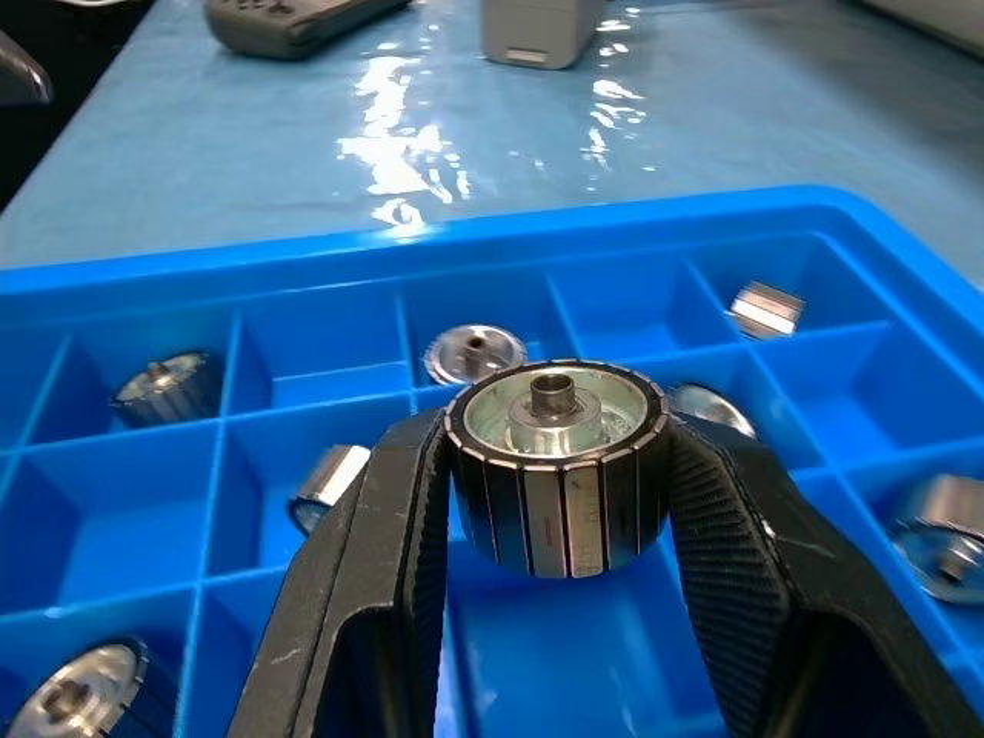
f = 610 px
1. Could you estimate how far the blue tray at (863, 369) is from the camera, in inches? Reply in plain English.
In camera coordinates, the blue tray at (863, 369) has a depth of 8.0 inches.
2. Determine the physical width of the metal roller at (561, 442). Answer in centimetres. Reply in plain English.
The span of the metal roller at (561, 442) from edge to edge is 3.1 centimetres.
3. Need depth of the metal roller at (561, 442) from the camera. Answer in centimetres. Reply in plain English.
The metal roller at (561, 442) is at a depth of 8.5 centimetres.
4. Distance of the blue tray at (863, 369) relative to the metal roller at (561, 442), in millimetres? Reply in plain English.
The distance of the metal roller at (561, 442) from the blue tray at (863, 369) is about 168 millimetres.
